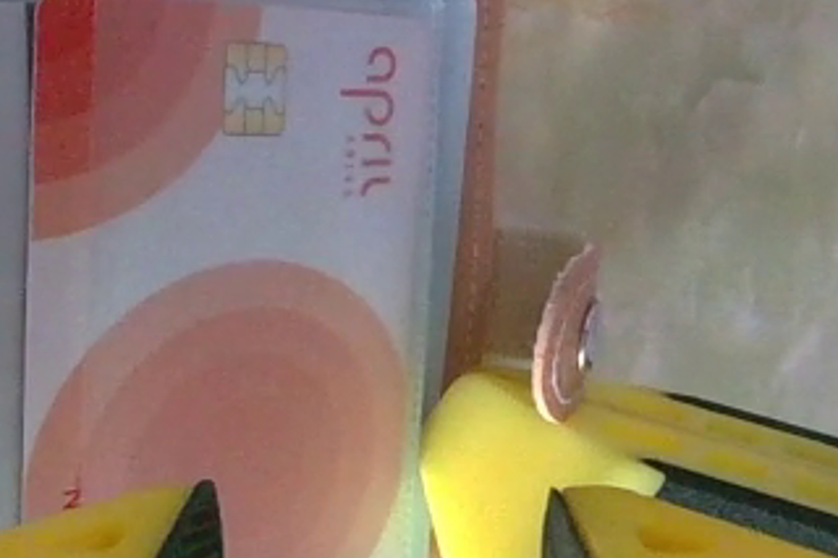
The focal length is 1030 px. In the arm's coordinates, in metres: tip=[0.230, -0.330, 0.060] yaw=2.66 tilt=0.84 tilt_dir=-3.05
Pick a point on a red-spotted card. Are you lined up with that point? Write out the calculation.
Red-spotted card: at (216, 313)
Where the gripper would land if lowered straight down: (174, 378)
Error right in the image: about 0.005 m
Error up in the image: about 0.007 m
Image right, in the arm's axes = (cos(yaw), sin(yaw)) = (cos(2.66), sin(2.66)) = (-0.886, 0.463)
Image up, in the arm's axes = (-sin(yaw), cos(yaw)) = (-0.463, -0.886)
Move = error right * image right + error up * image up = 0.005 * (-0.886, 0.463) + 0.007 * (-0.463, -0.886) = (-0.008, -0.004) m
Goal = tip + move = (0.230, -0.330) + (-0.008, -0.004) = (0.222, -0.334) m
Length of the move = sqrt((-0.008)^2 + (-0.004)^2) = 0.009 m
Lined up (within 0.02 m)? 0.009 < 0.02, so yes
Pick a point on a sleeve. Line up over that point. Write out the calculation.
Sleeve: at (446, 284)
Where the gripper would land if lowered straight down: (174, 378)
Error right in the image: about 0.047 m
Error up in the image: about 0.004 m
Image right, in the arm's axes = (cos(yaw), sin(yaw)) = (cos(2.66), sin(2.66)) = (-0.886, 0.463)
Image up, in the arm's axes = (-sin(yaw), cos(yaw)) = (-0.463, -0.886)
Move = error right * image right + error up * image up = 0.047 * (-0.886, 0.463) + 0.004 * (-0.463, -0.886) = (-0.043, 0.018) m
Goal = tip + move = (0.230, -0.330) + (-0.043, 0.018) = (0.187, -0.312) m
Length of the move = sqrt((-0.043)^2 + 0.018^2) = 0.047 m
Already lined up (within 0.02 m)? 0.047 >= 0.02, so no
